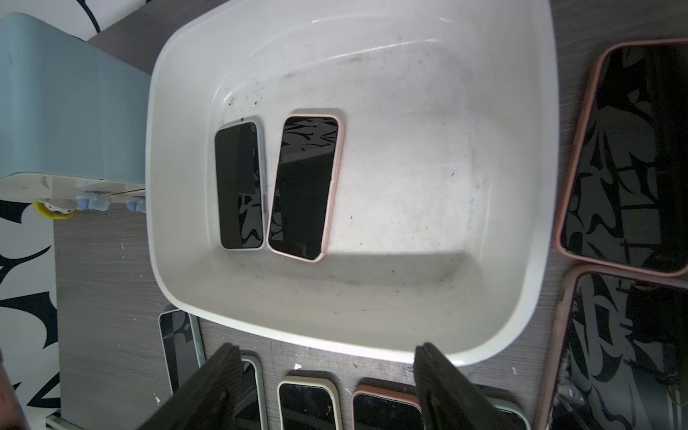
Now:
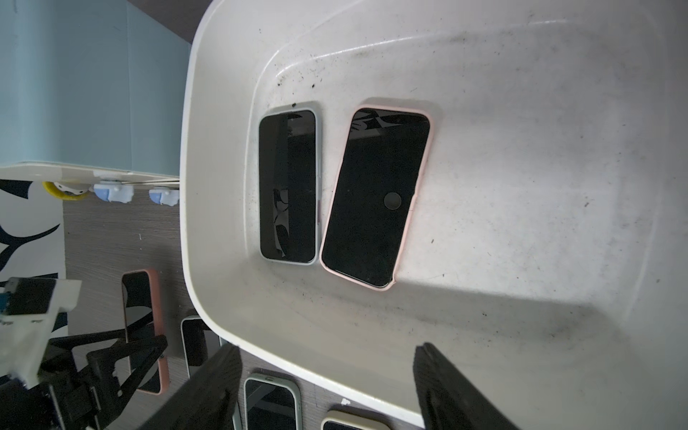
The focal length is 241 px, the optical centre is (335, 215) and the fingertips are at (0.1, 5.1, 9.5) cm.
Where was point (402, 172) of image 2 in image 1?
[322, 164]
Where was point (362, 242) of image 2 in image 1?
[297, 224]
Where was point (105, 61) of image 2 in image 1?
[81, 94]
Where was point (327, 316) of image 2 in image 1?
[275, 289]
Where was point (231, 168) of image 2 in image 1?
[192, 174]
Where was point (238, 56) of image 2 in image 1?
[191, 83]
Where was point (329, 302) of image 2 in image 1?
[278, 279]
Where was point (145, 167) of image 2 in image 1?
[117, 174]
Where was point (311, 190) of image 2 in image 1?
[257, 187]
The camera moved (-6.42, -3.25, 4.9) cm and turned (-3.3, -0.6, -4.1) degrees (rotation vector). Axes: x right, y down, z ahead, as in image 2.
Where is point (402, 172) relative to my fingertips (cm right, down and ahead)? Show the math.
Match in image 1: (322, 164)
Lens distortion: small
Corrected for the turn = (322, 164) rotated by (3.3, 0.6, 4.1) degrees = (329, 149)
Shift in x = 329 - 402 = -73 px
Pixels from centre = 329 - 335 = -6 px
Depth = (focal length * move right - pixels from centre * move ahead) / shift = (241 * (-6.42) - (-6) * 4.9) / (-73) = (-1547.22 - (-29.4)) / (-73) = -1517.82 / (-73) = 20.8 cm
Right of the camera: about 5.7 cm
Down from the camera: about -3.5 cm
Offset = (right, down, depth) - fingertips = (5.7, -3.5, 20.8) - (0.1, 5.1, 9.5) = (5.6, -8.6, 11.3) cm
If I closed now, would that point be between the fingertips? no
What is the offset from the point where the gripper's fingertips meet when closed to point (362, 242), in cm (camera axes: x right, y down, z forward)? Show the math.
Match in image 1: (297, 224)
Lens distortion: small
Corrected for the turn = (297, 224) rotated by (3.3, 0.6, 4.1) degrees = (300, 207)
Shift in x = 300 - 362 = -62 px
Pixels from centre = 300 - 335 = -35 px
Depth = (focal length * move right - pixels from centre * move ahead) / shift = (241 * (-6.42) - (-35) * 4.9) / (-62) = (-1547.22 - (-171.5)) / (-62) = -1375.72 / (-62) = 22.2 cm
Right of the camera: about 2.5 cm
Down from the camera: about 2.3 cm
Offset = (right, down, depth) - fingertips = (2.5, 2.3, 22.2) - (0.1, 5.1, 9.5) = (2.4, -2.8, 12.7) cm
If I closed now, would that point be between the fingertips? no
